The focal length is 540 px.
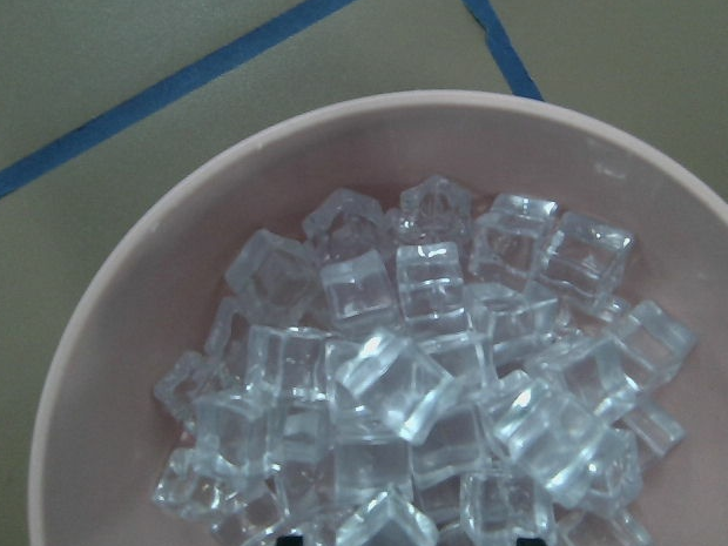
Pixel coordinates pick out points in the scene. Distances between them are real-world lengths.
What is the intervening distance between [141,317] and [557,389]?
4.63 inches

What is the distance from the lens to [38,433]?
0.429 ft

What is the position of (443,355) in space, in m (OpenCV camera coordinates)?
(0.025, 0.026, 0.170)

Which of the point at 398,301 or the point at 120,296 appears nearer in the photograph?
the point at 120,296

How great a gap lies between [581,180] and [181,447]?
0.15 m

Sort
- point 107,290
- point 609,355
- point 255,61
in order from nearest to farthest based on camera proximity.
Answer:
point 107,290 < point 609,355 < point 255,61

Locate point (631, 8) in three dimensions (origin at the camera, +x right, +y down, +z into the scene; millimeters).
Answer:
(114, -112, 229)

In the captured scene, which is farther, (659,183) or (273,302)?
(273,302)

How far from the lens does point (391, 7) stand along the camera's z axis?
0.23 m

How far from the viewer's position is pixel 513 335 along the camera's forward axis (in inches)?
6.86

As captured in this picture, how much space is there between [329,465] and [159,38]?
185mm

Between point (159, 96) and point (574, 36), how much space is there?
6.99 inches

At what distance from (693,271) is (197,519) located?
6.68 inches

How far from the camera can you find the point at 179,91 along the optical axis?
228 mm

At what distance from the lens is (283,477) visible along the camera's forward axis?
6.91 inches

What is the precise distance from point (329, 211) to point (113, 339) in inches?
2.99

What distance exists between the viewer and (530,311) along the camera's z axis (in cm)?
17.5

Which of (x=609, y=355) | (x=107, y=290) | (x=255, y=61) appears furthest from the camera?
(x=255, y=61)

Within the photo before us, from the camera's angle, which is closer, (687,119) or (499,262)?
(499,262)

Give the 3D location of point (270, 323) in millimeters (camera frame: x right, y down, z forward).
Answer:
(-30, 16, 177)

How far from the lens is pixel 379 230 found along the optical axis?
180 millimetres

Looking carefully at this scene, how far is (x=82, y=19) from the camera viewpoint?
0.23m

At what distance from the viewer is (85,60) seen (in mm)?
227
